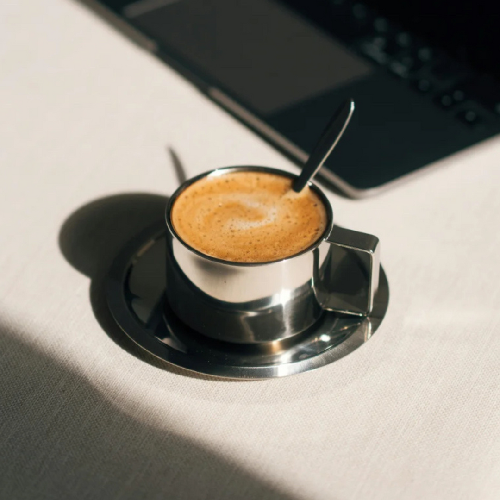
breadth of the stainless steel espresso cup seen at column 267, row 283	7.6 cm
